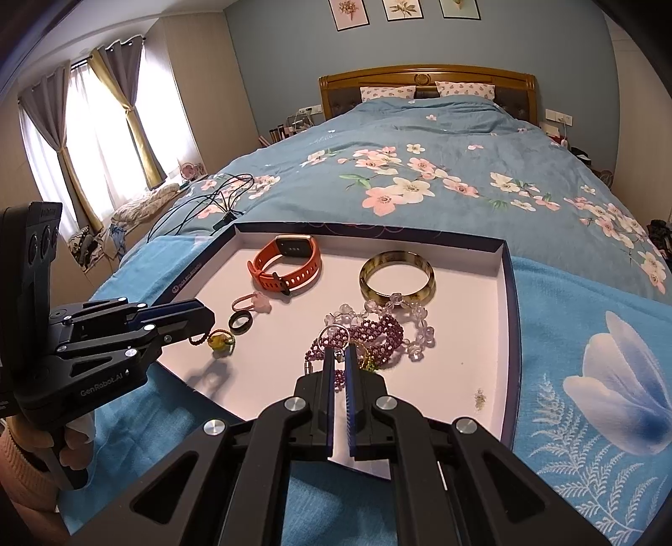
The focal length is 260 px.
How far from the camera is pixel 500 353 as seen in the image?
140 millimetres

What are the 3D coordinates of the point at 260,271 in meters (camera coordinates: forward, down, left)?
(0.225, -0.017, 0.069)

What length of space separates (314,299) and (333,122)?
1.61m

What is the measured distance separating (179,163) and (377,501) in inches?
116.35

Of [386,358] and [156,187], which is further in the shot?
[156,187]

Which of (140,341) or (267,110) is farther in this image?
(267,110)

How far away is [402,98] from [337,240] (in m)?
1.83

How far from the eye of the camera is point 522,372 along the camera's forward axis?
0.13 m

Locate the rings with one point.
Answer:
(241, 324)

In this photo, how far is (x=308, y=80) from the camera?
179.4 centimetres

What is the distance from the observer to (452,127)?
1036 millimetres

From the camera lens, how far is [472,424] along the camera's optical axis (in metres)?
0.06

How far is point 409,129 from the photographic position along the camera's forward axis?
0.94 meters

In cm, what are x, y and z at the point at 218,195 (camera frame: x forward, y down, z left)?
(83.4, -35.2, 44.0)

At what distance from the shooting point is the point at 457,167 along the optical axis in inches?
24.06

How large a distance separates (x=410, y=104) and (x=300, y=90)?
120.4 centimetres

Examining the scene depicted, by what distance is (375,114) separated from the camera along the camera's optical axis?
138.6cm

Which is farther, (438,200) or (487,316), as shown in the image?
(438,200)
